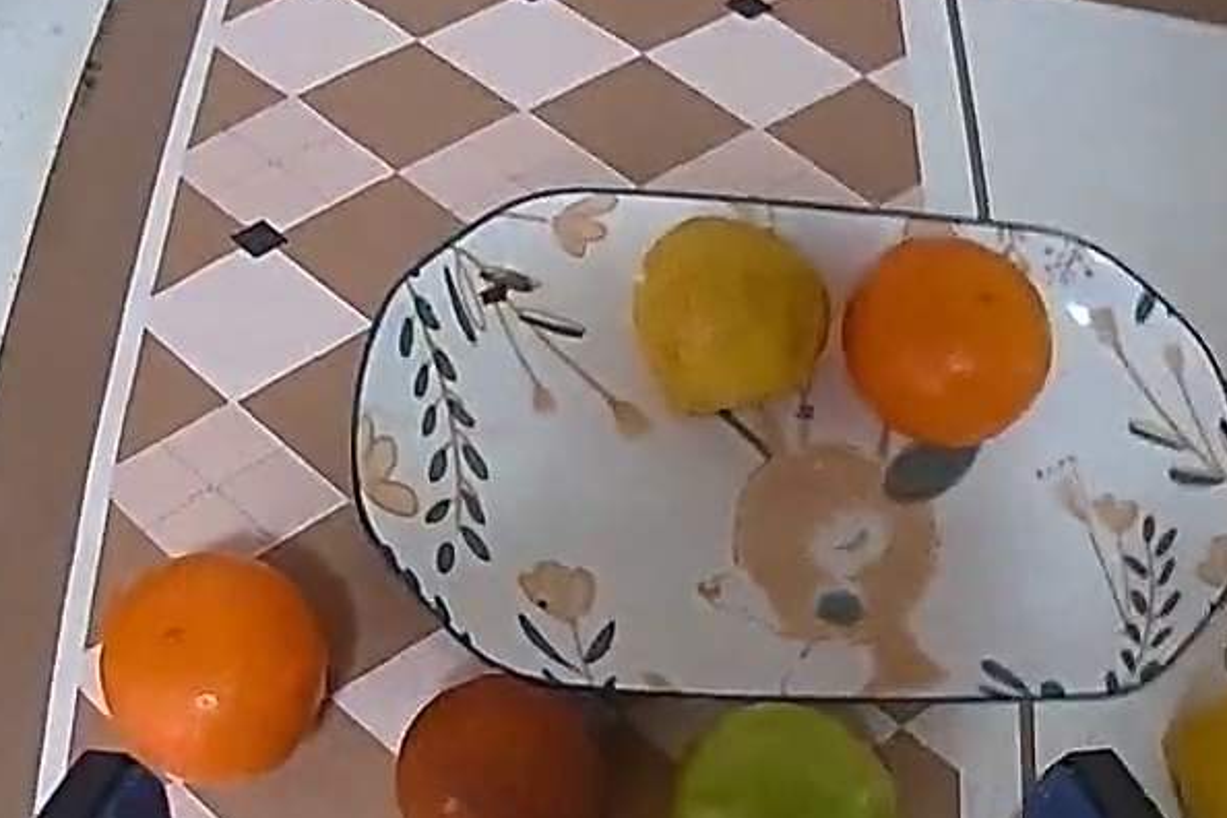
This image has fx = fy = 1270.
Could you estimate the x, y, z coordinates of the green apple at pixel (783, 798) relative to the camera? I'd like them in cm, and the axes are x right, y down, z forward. (4.8, 9.6, 30.4)
